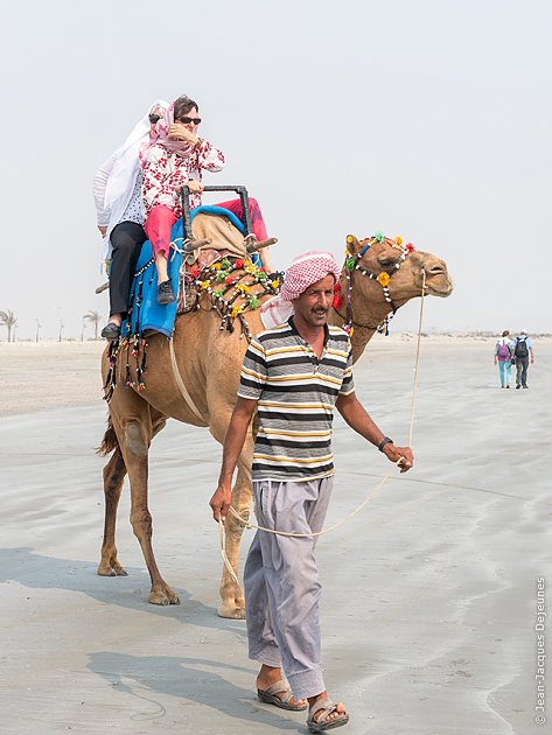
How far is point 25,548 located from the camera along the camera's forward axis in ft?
34.6

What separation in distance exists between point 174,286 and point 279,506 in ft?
10.5

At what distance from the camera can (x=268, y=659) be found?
6363mm

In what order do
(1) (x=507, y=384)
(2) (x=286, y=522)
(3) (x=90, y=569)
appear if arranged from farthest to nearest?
1. (1) (x=507, y=384)
2. (3) (x=90, y=569)
3. (2) (x=286, y=522)

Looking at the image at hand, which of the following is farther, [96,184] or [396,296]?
[96,184]

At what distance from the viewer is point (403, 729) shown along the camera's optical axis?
590cm

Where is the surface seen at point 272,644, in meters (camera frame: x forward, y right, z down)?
(6.38, -0.02, 1.37)

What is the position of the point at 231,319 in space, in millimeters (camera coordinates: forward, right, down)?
(8555, -293, -320)

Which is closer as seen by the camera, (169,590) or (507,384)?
(169,590)

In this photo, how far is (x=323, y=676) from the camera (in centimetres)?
681

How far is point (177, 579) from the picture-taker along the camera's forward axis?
9453 mm

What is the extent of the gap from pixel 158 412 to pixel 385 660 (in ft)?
11.7

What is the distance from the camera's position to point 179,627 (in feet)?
26.3

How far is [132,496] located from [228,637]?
6.50ft

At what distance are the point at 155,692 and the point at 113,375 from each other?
12.3ft

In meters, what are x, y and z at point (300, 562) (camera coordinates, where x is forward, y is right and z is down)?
(5.96, 0.11, 0.90)

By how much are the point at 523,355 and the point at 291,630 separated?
101 ft

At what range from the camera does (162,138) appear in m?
9.38

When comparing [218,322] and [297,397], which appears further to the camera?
[218,322]

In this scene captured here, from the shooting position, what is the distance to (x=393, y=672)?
683 cm

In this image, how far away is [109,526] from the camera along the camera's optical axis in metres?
9.83

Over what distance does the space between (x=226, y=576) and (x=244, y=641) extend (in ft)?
2.47

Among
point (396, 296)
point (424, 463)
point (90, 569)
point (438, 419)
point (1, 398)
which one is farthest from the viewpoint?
point (1, 398)
